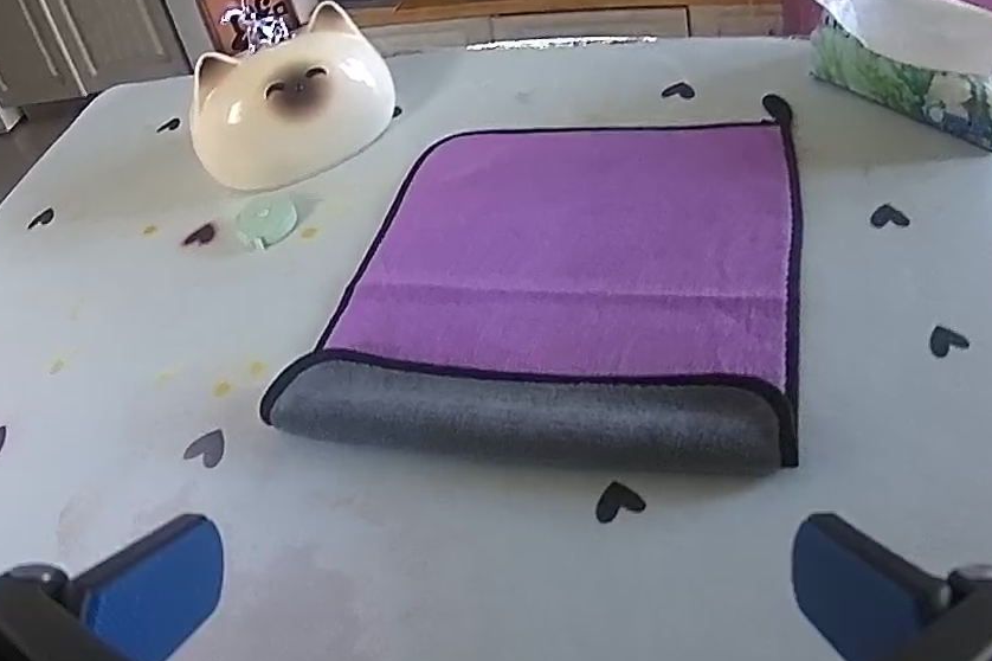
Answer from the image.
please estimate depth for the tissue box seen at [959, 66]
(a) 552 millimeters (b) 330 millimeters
(a) 552 millimeters
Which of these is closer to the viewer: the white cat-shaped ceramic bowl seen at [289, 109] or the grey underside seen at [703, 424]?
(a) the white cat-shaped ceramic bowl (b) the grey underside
(b) the grey underside
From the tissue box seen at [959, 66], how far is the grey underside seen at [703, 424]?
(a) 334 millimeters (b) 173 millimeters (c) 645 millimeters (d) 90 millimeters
(a) 334 millimeters
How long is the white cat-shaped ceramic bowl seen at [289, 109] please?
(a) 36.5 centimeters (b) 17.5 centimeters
(b) 17.5 centimeters
